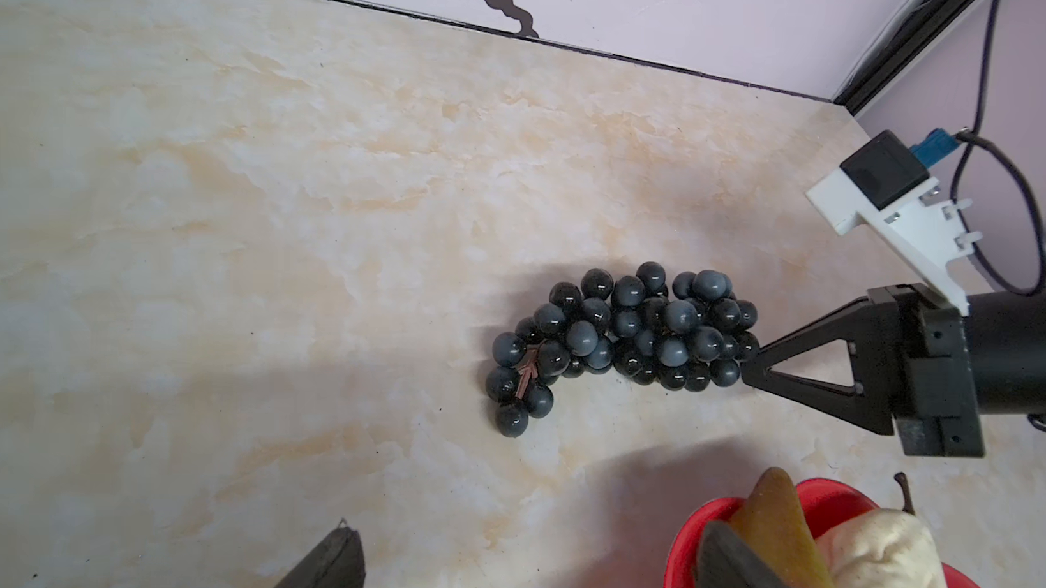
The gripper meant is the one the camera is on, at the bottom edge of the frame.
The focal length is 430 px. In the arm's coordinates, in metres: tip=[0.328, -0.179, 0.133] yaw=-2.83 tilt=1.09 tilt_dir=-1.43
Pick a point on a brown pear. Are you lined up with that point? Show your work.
Brown pear: pixel (771, 526)
Spot straight below the gripper: (438, 587)
Gap right in the image ≈ 0.131 m
Gap up in the image ≈ 0.020 m
Image right, in the arm's axes = (cos(yaw), sin(yaw)) = (cos(-2.83), sin(-2.83)) = (-0.952, -0.307)
Image up, in the arm's axes = (-sin(yaw), cos(yaw)) = (0.307, -0.952)
Move = gap right × image right + gap up × image up = 0.131 × (-0.952, -0.307) + 0.020 × (0.307, -0.952) = (-0.119, -0.059) m
New position = tip + move = (0.328, -0.179) + (-0.119, -0.059) = (0.209, -0.238) m
Distance to move = √((-0.119)² + (-0.059)²) = 0.133 m
Lined up (within 0.02 m)? 0.133 ≥ 0.02, so no
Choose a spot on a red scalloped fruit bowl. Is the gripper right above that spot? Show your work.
Red scalloped fruit bowl: pixel (831, 502)
Spot straight below the gripper: (438, 587)
Gap right in the image ≈ 0.198 m
Gap up in the image ≈ 0.037 m
Image right, in the arm's axes = (cos(yaw), sin(yaw)) = (cos(-2.83), sin(-2.83)) = (-0.952, -0.307)
Image up, in the arm's axes = (-sin(yaw), cos(yaw)) = (0.307, -0.952)
Move = gap right × image right + gap up × image up = 0.198 × (-0.952, -0.307) + 0.037 × (0.307, -0.952) = (-0.177, -0.096) m
New position = tip + move = (0.328, -0.179) + (-0.177, -0.096) = (0.151, -0.275) m
Distance to move = √((-0.177)² + (-0.096)²) = 0.201 m
Lined up (within 0.02 m)? 0.201 ≥ 0.02, so no
